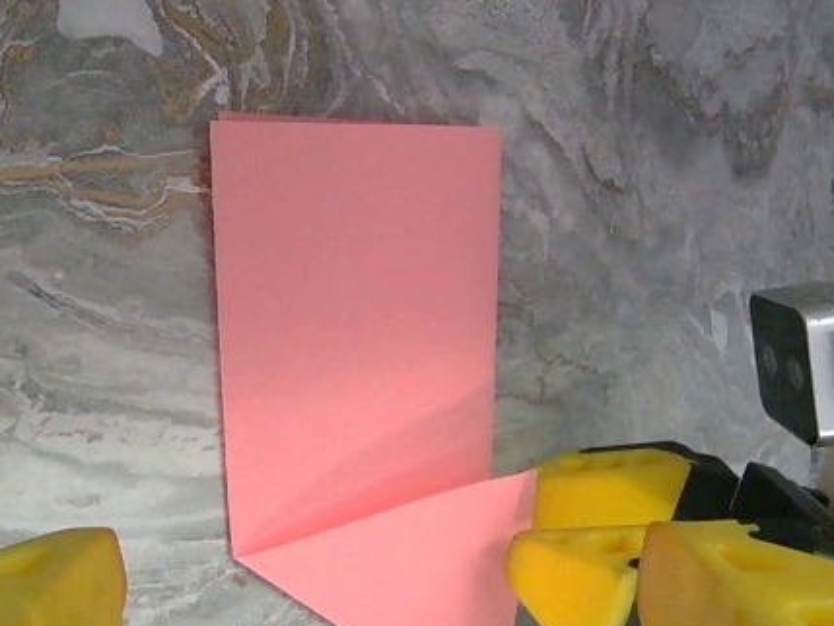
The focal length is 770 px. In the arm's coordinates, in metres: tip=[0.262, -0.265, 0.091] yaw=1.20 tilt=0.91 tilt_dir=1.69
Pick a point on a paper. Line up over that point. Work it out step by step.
Paper: pixel (354, 230)
Going straight down, the gripper lands at: (72, 450)
Gap right in the picture ≈ 0.072 m
Gap up in the picture ≈ 0.042 m
Picture right, in the arm's axes = (cos(yaw), sin(yaw)) = (cos(1.20), sin(1.20)) = (0.362, 0.932)
Picture up, in the arm's axes = (-sin(yaw), cos(yaw)) = (-0.932, 0.362)
Move = gap right · picture right + gap up · picture up = 0.072 · (0.362, 0.932) + 0.042 · (-0.932, 0.362) = (-0.013, 0.082) m
Goal = tip + move = (0.262, -0.265) + (-0.013, 0.082) = (0.249, -0.183) m
Distance to move = √((-0.013)² + 0.082²) = 0.083 m
Already lined up (within 0.02 m)? 0.083 ≥ 0.02, so no
